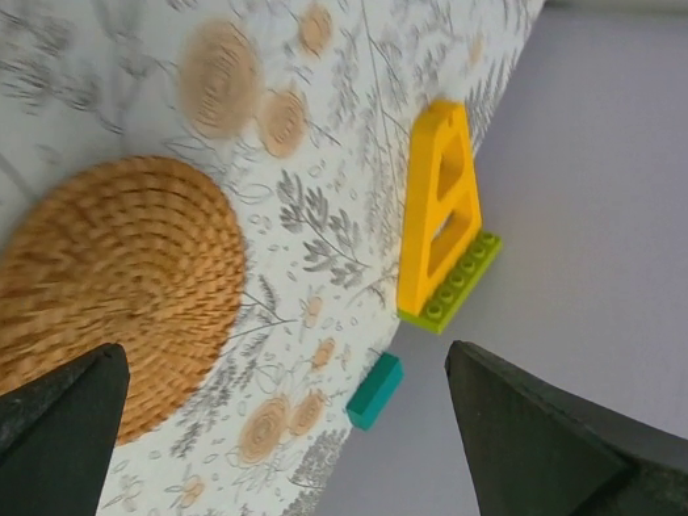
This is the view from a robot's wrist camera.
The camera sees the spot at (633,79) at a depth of 419 mm.
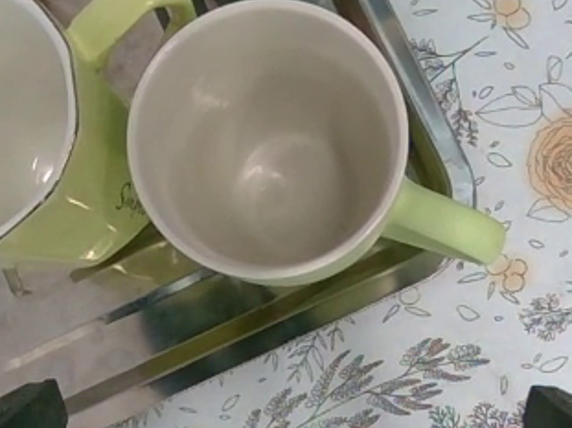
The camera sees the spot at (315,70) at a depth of 271 mm.
